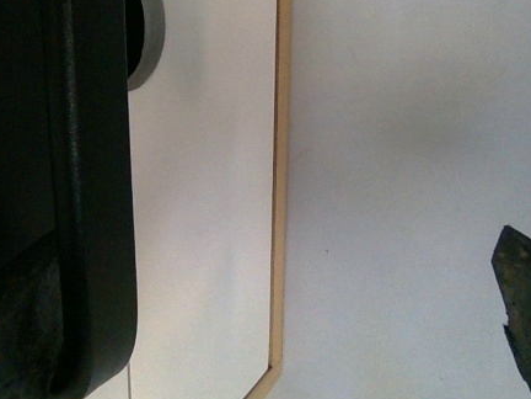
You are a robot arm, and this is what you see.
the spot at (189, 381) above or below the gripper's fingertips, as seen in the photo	below
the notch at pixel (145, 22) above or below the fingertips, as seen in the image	above
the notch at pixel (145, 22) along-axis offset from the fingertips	6.6 centimetres
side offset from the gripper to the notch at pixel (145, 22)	left by 3.7 centimetres
